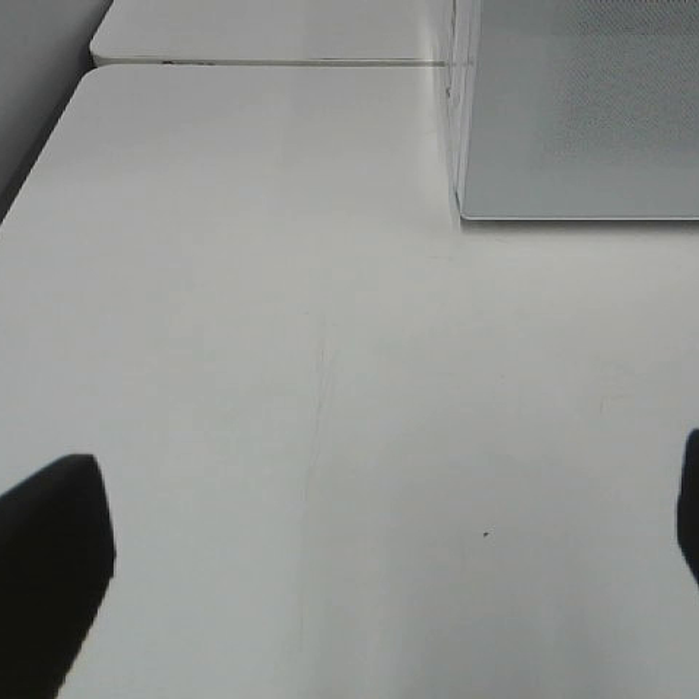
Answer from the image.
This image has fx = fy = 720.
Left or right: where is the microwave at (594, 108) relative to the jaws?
Right.
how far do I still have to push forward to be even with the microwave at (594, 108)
0.357 metres more.
